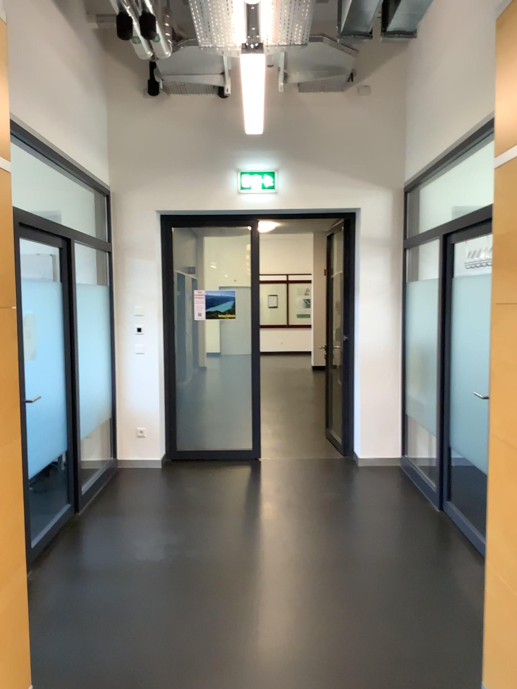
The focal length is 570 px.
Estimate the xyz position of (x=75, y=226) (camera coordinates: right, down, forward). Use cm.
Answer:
(-135, -83, 425)

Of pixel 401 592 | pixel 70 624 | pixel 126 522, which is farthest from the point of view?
pixel 126 522

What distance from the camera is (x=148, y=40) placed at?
3.88 meters

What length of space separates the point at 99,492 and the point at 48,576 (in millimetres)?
1405

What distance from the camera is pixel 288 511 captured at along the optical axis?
4.24 metres

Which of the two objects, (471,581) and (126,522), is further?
(126,522)

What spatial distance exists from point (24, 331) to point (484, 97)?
316cm

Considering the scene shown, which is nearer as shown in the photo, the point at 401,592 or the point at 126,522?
the point at 401,592

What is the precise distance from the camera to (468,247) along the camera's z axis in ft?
12.6

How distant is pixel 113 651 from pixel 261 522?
161 centimetres

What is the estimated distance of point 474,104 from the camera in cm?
355

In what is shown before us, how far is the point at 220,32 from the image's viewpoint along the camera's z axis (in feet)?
12.3

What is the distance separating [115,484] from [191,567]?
1.76 metres

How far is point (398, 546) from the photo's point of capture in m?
3.65

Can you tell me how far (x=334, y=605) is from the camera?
9.73 ft

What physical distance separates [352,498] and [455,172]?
2547 millimetres

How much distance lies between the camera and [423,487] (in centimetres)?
463

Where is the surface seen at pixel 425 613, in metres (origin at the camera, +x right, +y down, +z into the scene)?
(0.85, 1.40, 2.88)

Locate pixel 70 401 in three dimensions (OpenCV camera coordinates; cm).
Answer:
(-137, 47, 417)

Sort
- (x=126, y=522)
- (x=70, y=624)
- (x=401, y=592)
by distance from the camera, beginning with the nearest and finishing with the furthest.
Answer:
(x=70, y=624)
(x=401, y=592)
(x=126, y=522)

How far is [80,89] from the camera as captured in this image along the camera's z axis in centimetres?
451

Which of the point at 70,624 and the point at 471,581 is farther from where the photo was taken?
the point at 471,581

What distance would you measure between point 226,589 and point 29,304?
2162mm
